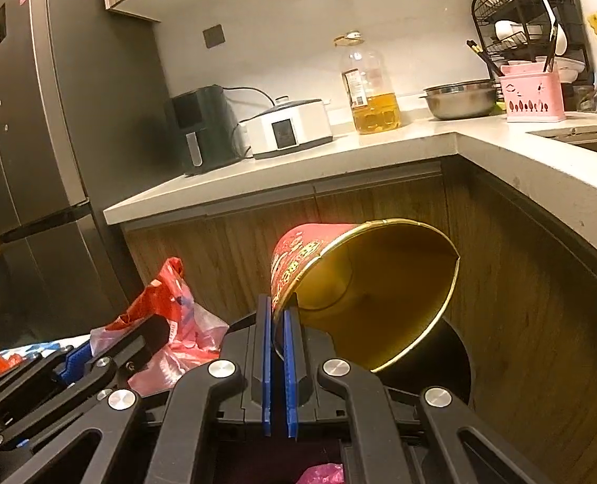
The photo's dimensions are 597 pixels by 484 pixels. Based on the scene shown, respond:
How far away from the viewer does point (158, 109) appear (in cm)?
116.4

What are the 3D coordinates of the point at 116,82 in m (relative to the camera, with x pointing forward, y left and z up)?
(0.926, 0.640, 0.566)

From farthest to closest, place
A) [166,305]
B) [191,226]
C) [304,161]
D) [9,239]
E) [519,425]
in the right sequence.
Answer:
[9,239] > [191,226] > [304,161] > [519,425] > [166,305]

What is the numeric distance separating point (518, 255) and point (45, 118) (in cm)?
111.8

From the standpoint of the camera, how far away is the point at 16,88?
0.63 metres

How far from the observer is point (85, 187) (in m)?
0.80

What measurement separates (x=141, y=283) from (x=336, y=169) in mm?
724

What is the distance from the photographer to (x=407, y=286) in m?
0.15

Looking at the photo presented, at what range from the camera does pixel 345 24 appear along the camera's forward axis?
1013 mm

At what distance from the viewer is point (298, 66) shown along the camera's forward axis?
43.76 inches

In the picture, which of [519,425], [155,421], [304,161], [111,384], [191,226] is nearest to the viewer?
[155,421]

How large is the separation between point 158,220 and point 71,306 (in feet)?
1.63

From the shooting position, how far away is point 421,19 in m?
0.94

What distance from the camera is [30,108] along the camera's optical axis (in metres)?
0.65

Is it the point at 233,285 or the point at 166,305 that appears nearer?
the point at 166,305

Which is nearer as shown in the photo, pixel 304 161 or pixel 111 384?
pixel 111 384

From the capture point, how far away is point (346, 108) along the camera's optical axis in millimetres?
1136

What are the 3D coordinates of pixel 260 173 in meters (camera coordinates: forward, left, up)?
(0.724, 0.085, 0.156)

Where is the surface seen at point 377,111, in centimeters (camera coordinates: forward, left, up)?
(92.0, -24.8, 39.5)

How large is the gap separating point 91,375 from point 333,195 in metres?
0.66

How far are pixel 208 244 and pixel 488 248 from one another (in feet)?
2.21

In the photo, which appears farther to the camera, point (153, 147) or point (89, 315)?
point (153, 147)

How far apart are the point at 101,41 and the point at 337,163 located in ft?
3.11
